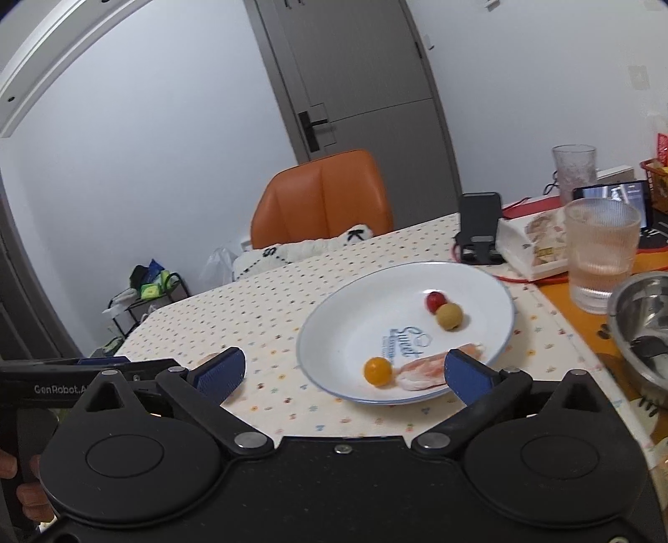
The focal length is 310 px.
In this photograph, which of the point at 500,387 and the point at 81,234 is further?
the point at 81,234

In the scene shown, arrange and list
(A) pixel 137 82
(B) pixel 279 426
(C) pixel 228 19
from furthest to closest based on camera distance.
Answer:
(A) pixel 137 82 → (C) pixel 228 19 → (B) pixel 279 426

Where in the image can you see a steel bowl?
[643, 330]

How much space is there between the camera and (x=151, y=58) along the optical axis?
129.0 cm

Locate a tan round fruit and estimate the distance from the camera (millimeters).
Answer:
(450, 315), 282 millimeters

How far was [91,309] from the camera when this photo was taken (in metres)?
1.971

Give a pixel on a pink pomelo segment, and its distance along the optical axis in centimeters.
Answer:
(422,372), 22.7 centimeters

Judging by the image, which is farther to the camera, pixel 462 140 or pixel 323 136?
pixel 323 136

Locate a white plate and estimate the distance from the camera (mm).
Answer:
[355,322], 345 mm

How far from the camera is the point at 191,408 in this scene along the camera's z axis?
65 millimetres

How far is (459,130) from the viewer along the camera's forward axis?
144.5 cm

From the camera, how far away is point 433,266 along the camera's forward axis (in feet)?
1.130

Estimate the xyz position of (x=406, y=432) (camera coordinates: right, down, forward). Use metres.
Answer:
(0.048, 0.118, 0.212)

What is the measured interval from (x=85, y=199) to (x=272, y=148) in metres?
1.457

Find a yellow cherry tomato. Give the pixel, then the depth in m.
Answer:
[378,370], 0.251 m

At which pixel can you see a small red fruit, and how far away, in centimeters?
(435,300), 31.4 centimeters

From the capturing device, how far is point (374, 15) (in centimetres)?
129.2

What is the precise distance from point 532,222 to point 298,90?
1577mm

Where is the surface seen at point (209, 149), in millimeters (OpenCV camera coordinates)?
(-779, -737, 1590)

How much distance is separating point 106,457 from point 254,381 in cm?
29.7

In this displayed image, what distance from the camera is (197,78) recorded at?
1.399 m

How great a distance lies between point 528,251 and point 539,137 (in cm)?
80.9

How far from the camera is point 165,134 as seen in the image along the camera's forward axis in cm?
151.8
